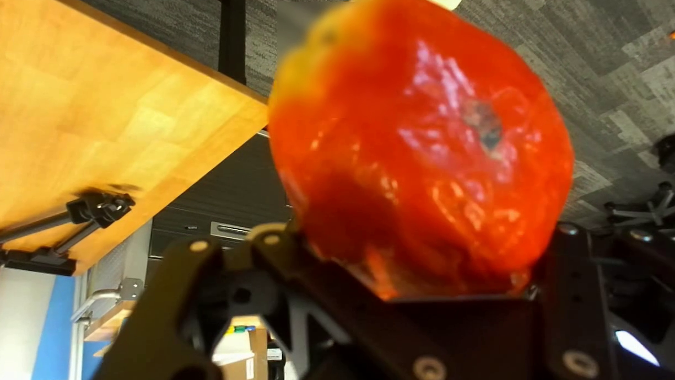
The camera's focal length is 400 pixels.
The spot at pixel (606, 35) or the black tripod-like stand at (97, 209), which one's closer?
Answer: The black tripod-like stand at (97, 209).
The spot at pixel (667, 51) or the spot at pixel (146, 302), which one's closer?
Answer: The spot at pixel (146, 302).
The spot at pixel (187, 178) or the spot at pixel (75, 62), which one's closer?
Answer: The spot at pixel (75, 62).
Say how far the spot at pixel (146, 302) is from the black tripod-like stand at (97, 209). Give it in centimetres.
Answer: 94.6 cm.
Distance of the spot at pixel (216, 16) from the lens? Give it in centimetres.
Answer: 140.6 cm.
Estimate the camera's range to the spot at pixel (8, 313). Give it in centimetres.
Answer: 141.4 cm.
